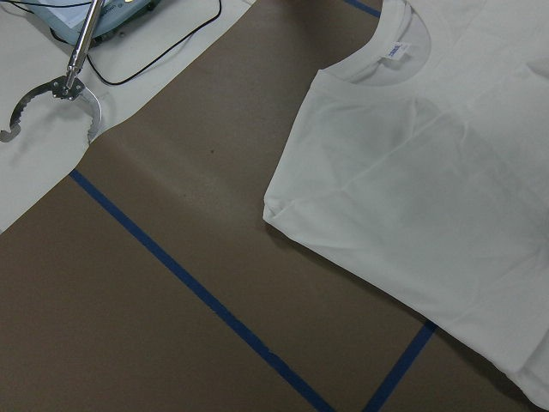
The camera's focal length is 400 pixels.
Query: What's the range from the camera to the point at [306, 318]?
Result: 363 mm
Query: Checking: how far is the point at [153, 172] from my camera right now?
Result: 448 mm
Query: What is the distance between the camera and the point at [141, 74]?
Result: 659 mm
